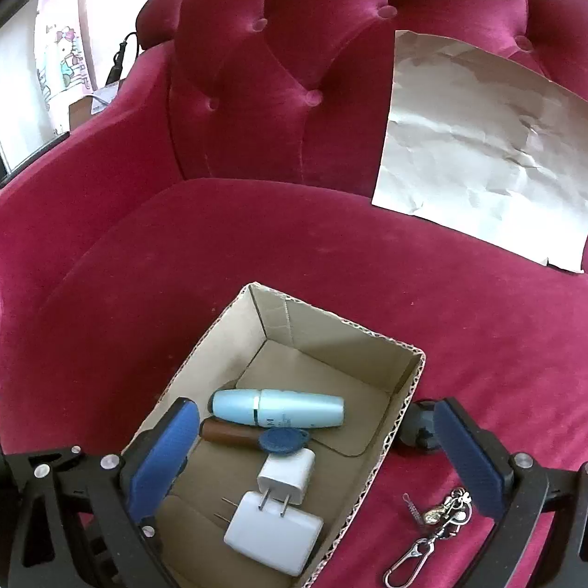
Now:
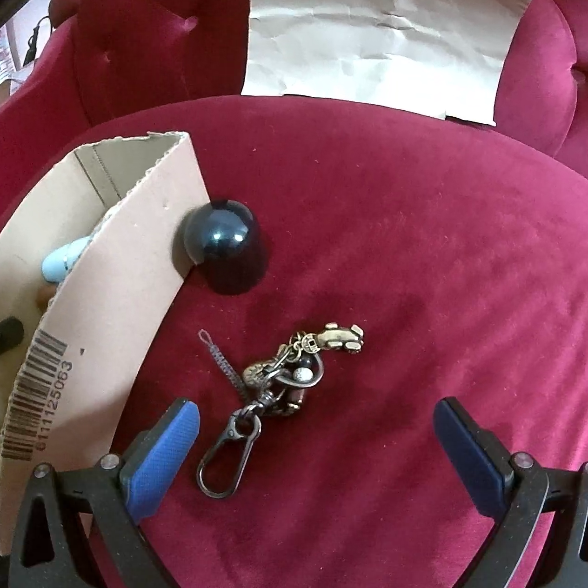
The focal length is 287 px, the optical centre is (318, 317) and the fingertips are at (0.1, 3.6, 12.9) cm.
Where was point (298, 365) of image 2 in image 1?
[458, 510]
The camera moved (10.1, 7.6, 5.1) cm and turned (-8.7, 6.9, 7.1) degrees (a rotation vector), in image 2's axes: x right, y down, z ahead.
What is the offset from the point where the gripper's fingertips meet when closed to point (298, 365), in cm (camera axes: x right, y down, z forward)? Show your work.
Match in image 1: (458, 510)
Lens distortion: too large to triangulate
Estimated depth ≈ 12.6 cm
Right of the camera = (x - centre x) * depth / focal length = (298 - 318) * 12.6 / 287 = -0.9 cm
Down from the camera = (y - centre y) * depth / focal length = (365 - 317) * 12.6 / 287 = 2.1 cm
From the fingertips = (right, down, depth) - fingertips = (-0.9, 2.1, 12.6) - (0.1, 3.6, 12.9) = (-1.0, -1.5, -0.3) cm
If I closed now, would that point be between the fingertips? maybe
